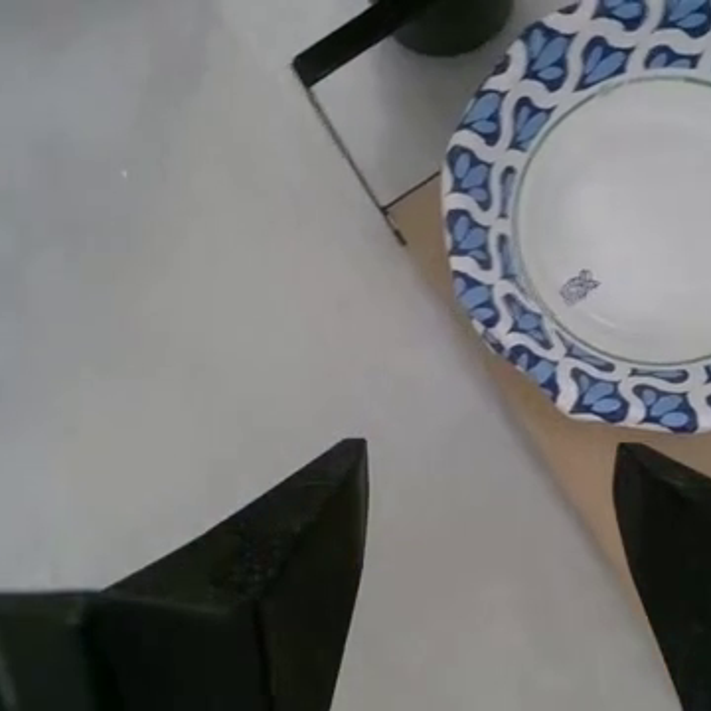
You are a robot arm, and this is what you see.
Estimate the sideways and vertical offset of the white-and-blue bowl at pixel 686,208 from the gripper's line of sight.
Move 10.7 cm to the right and 1.7 cm up to align with the white-and-blue bowl at pixel 686,208.
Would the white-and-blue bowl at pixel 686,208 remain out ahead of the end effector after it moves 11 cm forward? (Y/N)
Y
